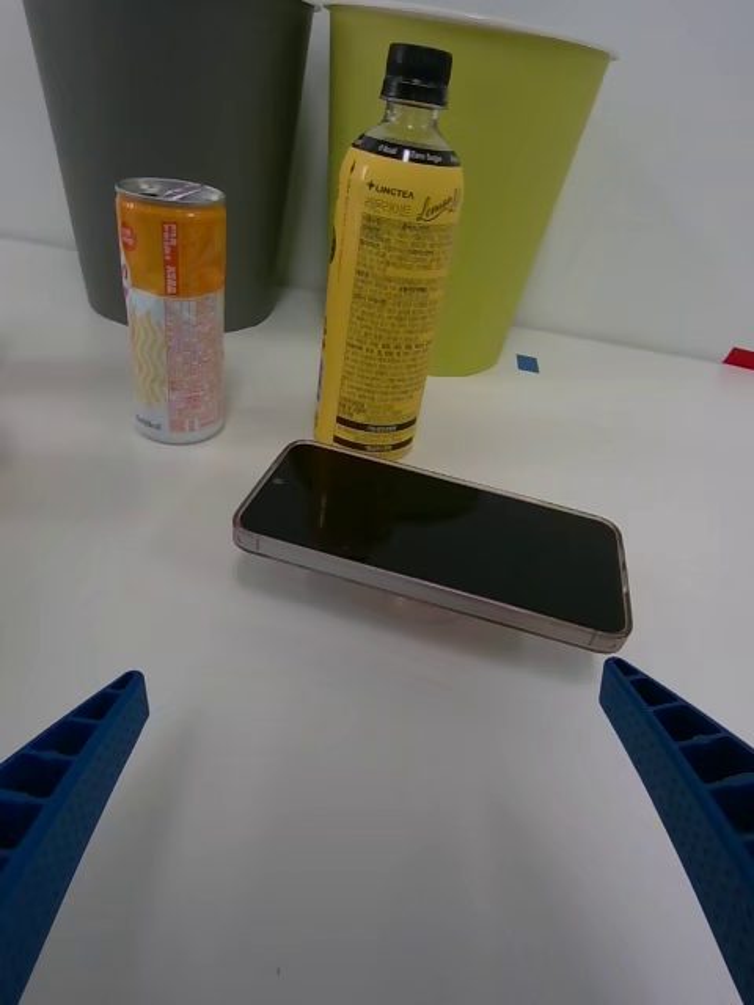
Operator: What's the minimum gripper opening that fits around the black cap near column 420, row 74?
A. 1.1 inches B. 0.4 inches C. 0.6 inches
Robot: A
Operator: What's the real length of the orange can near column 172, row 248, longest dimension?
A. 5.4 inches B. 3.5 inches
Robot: A
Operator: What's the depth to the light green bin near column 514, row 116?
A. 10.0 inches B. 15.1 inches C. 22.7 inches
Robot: B
